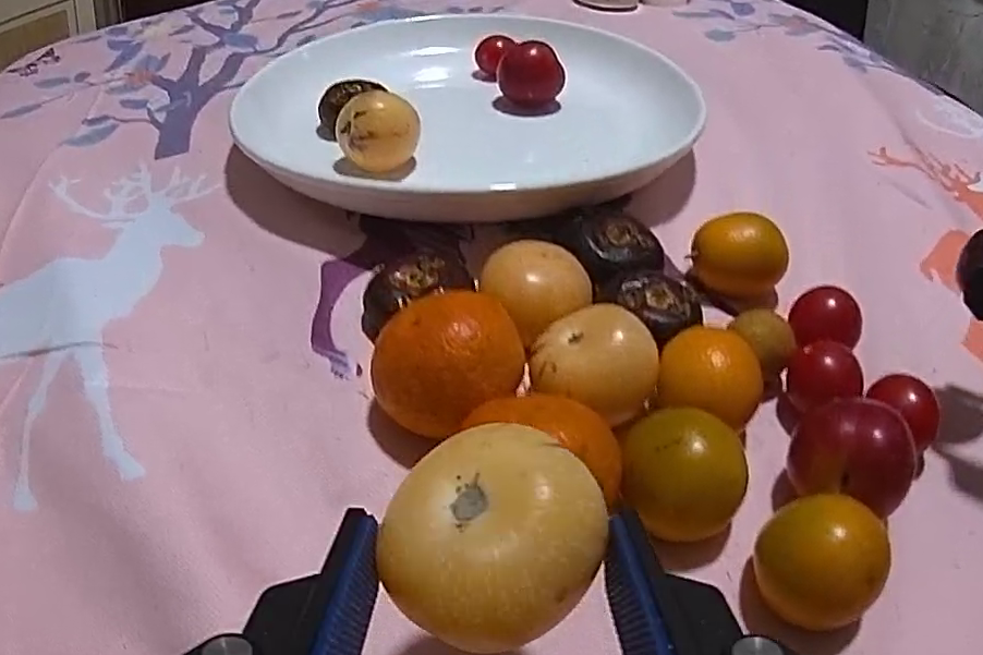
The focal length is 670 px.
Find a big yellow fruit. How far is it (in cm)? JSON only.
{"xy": [496, 528], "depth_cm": 10.8}
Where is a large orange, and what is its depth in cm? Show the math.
Pixel: (447, 355)
Edge pixels: (378, 404), (509, 316)
Size in the image = √((509 − 378)² + (404 − 316)²) = 158 px
Physical size ≈ 4.8 cm
Distance = focal length × physical size / size in the image = 670 × 4.8 / 158 = 20.4 cm
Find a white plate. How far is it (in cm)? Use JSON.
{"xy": [629, 114], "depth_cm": 37.1}
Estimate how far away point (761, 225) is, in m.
0.255
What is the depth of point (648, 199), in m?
0.319
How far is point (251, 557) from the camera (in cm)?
17.3
